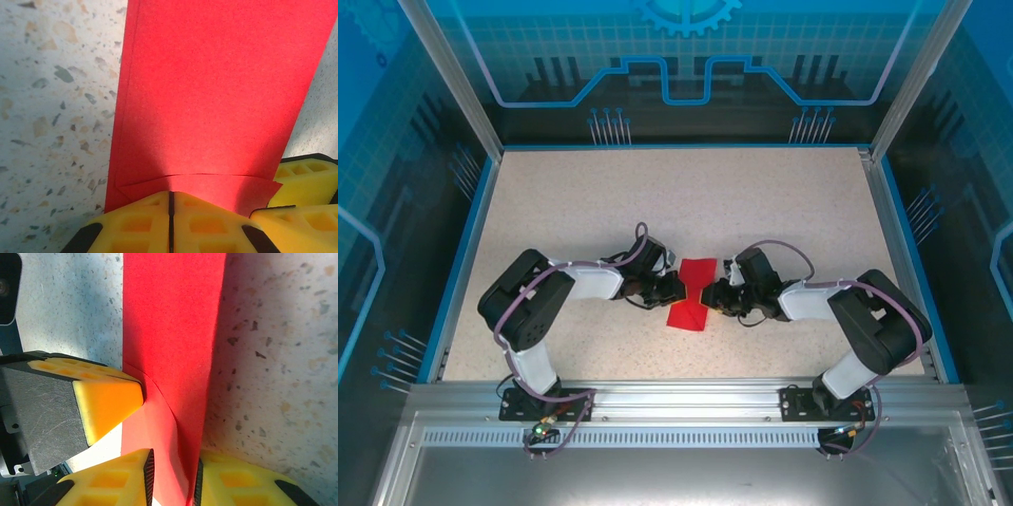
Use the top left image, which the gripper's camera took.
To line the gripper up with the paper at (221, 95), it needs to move 2.2cm to the right.
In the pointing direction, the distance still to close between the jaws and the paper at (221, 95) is 1.9cm.
